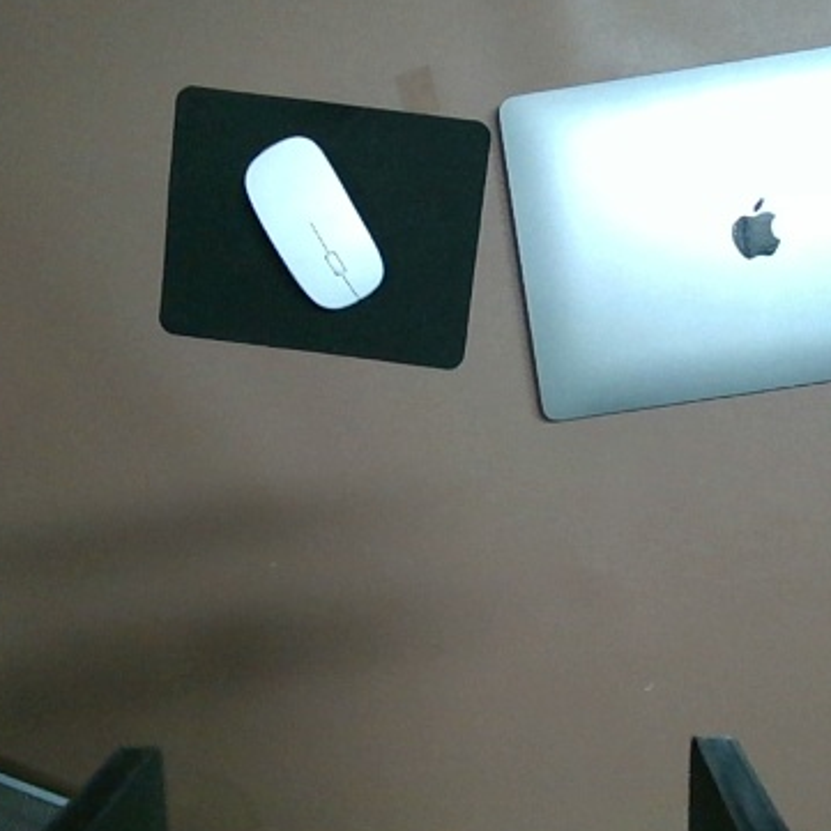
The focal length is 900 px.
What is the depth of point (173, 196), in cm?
58.8
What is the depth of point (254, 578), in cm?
62.7
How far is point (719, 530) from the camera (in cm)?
61.4
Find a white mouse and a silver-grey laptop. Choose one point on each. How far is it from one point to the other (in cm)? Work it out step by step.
White mouse: at (309, 217), depth ≈ 57.0 cm
Silver-grey laptop: at (740, 229), depth ≈ 57.8 cm
Offset across the image ≈ 27.8 cm
Depth offset = 57.8 - 57.0 = 0.8 cm
Distance = sqrt(offset across the image^2 + depth offset^2) = sqrt(27.8^2 + 0.8^2) = 27.8 cm
